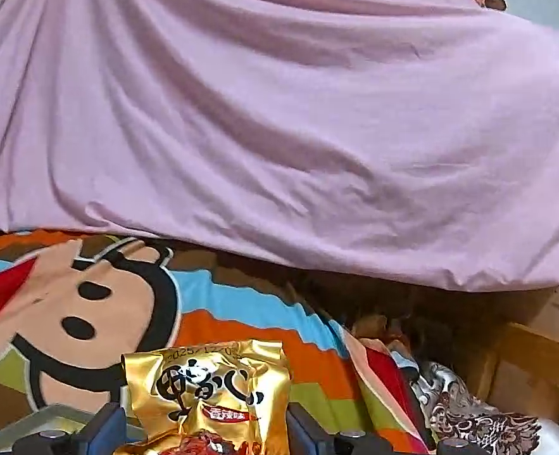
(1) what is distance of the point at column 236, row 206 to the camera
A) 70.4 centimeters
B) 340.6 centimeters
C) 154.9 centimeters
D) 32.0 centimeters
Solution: A) 70.4 centimeters
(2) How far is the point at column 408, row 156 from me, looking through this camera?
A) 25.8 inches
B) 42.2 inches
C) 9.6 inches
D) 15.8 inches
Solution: A) 25.8 inches
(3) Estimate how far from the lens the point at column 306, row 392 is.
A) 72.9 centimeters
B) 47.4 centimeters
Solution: B) 47.4 centimeters
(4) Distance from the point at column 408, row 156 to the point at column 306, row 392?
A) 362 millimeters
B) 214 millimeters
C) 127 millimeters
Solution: A) 362 millimeters
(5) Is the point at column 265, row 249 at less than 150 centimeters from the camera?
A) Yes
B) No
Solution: A) Yes
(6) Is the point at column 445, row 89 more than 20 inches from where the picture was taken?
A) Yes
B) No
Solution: A) Yes
